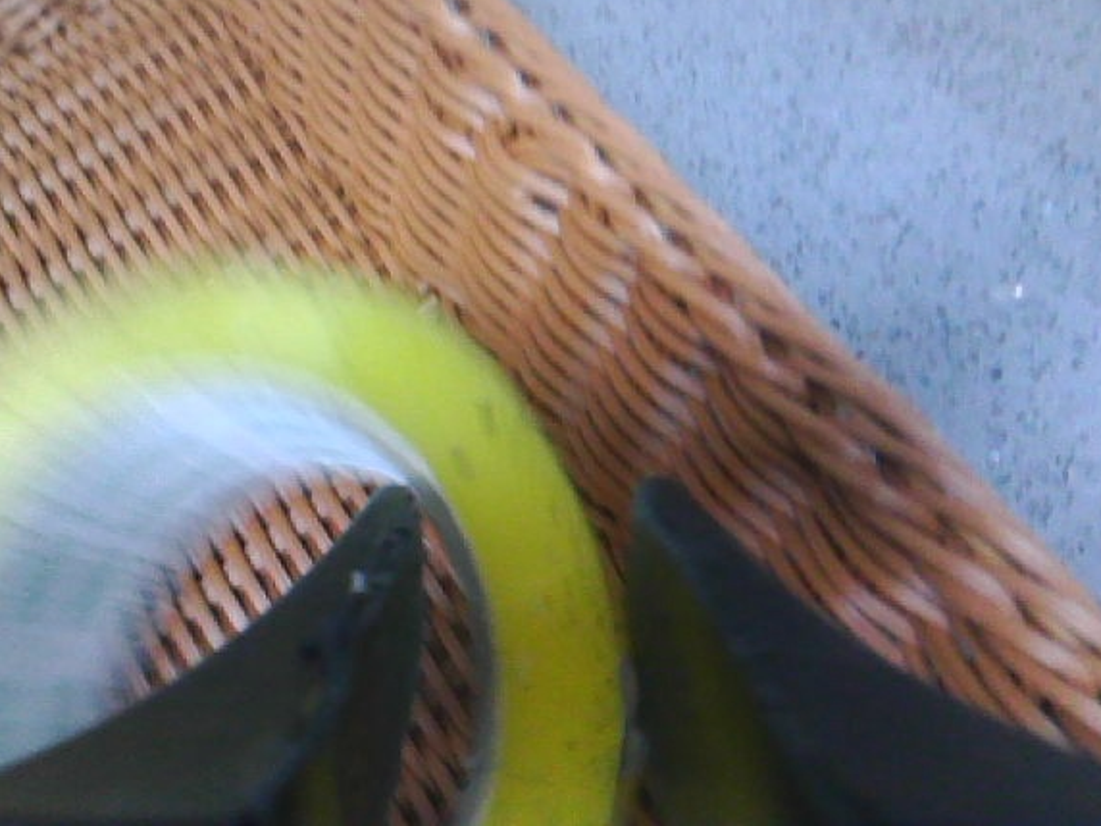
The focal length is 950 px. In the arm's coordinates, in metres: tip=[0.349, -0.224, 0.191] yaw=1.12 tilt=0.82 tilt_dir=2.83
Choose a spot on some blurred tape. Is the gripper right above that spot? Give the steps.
Blurred tape: at (503, 453)
Going straight down, the gripper lands at: (524, 604)
Error right in the image: about -0.004 m
Error up in the image: about 0.019 m
Image right, in the arm's axes = (cos(yaw), sin(yaw)) = (cos(1.12), sin(1.12)) = (0.436, 0.900)
Image up, in the arm's axes = (-sin(yaw), cos(yaw)) = (-0.900, 0.436)
Move = error right * image right + error up * image up = -0.004 * (0.436, 0.900) + 0.019 * (-0.900, 0.436) = (-0.019, 0.005) m
Goal = tip + move = (0.349, -0.224) + (-0.019, 0.005) = (0.330, -0.219) m
Length of the move = sqrt((-0.019)^2 + 0.005^2) = 0.01965 m
Lined up (within 0.02 m)? 0.01965 < 0.02, so yes
